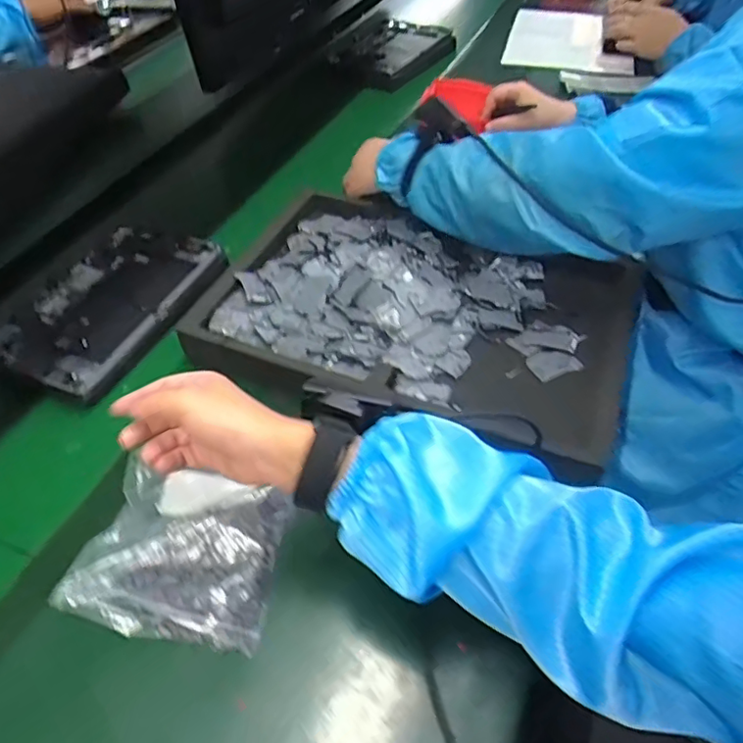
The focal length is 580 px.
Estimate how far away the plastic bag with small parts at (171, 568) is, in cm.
45.9
